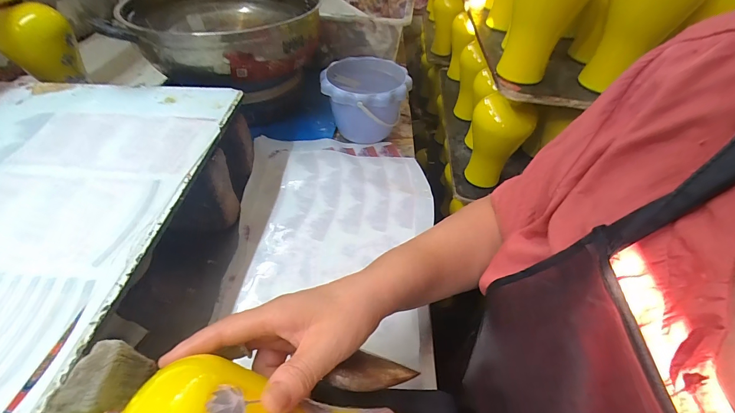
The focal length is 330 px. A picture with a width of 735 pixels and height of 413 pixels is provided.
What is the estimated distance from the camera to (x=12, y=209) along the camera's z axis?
334 millimetres

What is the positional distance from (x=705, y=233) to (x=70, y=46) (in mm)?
789

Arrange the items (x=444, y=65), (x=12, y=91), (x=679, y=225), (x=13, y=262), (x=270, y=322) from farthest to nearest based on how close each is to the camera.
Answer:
(x=444, y=65) → (x=12, y=91) → (x=13, y=262) → (x=270, y=322) → (x=679, y=225)

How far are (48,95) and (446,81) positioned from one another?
89.9 centimetres

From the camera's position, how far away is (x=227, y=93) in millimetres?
477

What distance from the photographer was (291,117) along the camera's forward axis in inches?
26.56

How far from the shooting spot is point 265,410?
192 millimetres

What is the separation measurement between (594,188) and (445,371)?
308mm

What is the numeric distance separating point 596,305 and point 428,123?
1.221m

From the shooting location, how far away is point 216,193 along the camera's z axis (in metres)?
0.419

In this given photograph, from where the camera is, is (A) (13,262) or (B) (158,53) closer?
(A) (13,262)

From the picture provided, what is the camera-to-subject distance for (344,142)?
2.077 ft

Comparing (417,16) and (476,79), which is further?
(417,16)

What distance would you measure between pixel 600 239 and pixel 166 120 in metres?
0.481

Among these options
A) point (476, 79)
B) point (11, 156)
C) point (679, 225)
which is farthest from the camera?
point (476, 79)

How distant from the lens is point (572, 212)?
237 millimetres

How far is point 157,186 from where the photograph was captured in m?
0.354

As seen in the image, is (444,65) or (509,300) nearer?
(509,300)

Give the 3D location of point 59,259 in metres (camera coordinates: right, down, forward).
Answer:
(-0.269, 0.046, 0.292)

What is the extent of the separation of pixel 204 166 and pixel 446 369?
39.1 centimetres

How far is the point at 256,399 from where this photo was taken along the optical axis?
0.196 meters

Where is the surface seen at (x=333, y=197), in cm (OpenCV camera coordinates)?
(-5.4, -1.4, 52.9)

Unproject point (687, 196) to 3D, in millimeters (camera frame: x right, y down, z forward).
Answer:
(165, -5, 172)
